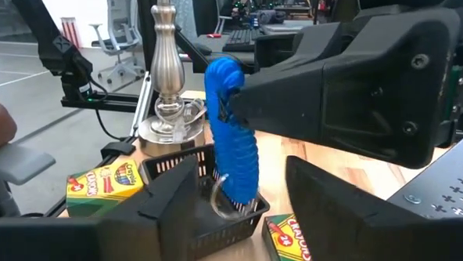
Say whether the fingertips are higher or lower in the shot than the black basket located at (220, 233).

In the shot, the fingertips appear higher than the black basket located at (220, 233).

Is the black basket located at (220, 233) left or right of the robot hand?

Left, that's it.

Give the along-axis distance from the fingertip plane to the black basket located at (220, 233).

About 11.1 centimetres.

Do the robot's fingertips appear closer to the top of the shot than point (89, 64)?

No.

